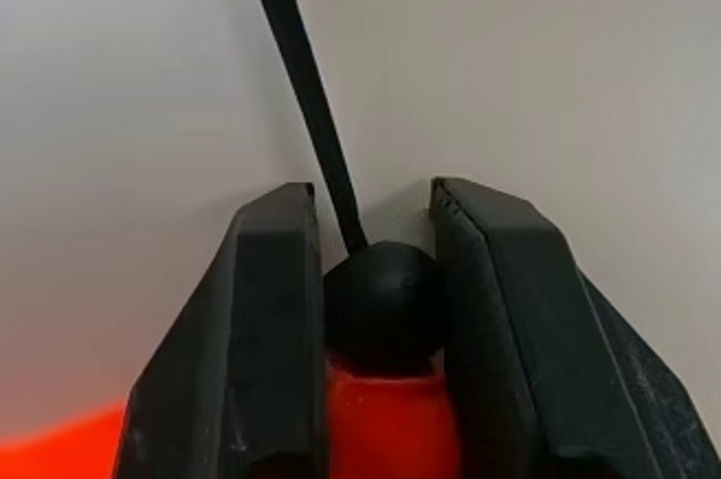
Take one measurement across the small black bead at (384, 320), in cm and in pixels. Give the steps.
Real size ~ 1.4 cm
Edge pixels: (384, 242), (384, 374)
Apparent size = 374 - 242 = 132 px
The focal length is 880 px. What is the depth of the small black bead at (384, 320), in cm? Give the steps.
Depth = focal length * real size / apparent size = 880 * 1.4 / 132 = 9.3 cm
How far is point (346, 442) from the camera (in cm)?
9.1
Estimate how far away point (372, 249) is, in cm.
9.9
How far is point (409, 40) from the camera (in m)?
0.111
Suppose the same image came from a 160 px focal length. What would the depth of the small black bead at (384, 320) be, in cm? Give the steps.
Depth = focal length * real size / apparent size = 160 * 1.4 / 132 = 1.7 cm
